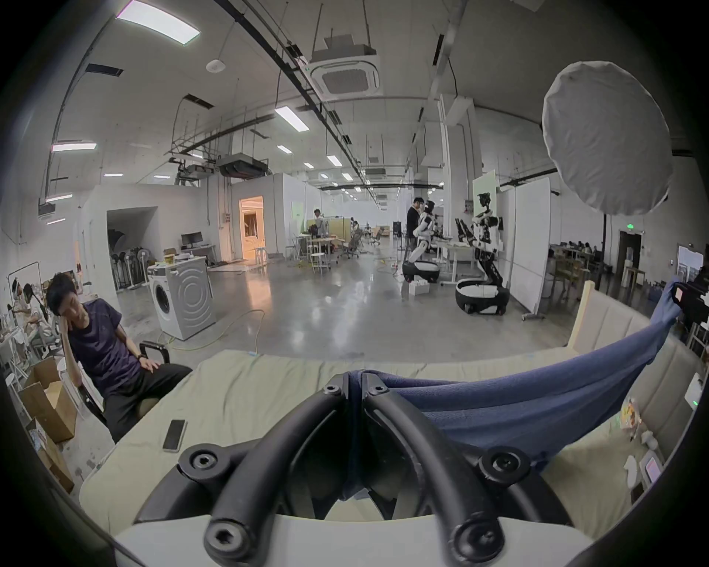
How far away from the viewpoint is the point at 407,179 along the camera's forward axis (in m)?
6.577

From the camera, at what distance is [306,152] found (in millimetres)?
6449

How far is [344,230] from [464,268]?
12.521ft

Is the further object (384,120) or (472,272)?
(384,120)

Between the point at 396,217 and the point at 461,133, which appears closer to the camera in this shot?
the point at 461,133

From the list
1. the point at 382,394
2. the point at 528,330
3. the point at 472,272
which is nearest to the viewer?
the point at 382,394

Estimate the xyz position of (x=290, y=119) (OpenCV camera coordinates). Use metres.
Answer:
(-1.304, -3.335, 3.264)

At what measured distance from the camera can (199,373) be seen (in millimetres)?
745

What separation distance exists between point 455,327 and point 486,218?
1.335m

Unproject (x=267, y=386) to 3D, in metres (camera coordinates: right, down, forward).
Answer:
(-0.348, 0.407, 0.728)

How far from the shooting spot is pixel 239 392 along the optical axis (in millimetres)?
677

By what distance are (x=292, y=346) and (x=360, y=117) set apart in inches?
268.49

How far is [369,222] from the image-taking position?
692.8 centimetres

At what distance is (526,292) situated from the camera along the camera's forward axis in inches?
90.37

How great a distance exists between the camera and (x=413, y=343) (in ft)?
6.280

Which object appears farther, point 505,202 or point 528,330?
point 505,202

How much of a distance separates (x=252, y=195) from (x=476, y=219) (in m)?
6.879

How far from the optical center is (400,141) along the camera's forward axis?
6.193 meters

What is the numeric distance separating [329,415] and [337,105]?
7.193 m

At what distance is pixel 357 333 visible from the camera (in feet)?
7.068

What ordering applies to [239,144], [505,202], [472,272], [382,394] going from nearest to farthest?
[382,394] → [505,202] → [472,272] → [239,144]

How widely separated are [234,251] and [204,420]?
7531 mm

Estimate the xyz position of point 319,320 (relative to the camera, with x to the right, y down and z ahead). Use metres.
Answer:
(-0.416, 0.439, 2.478)
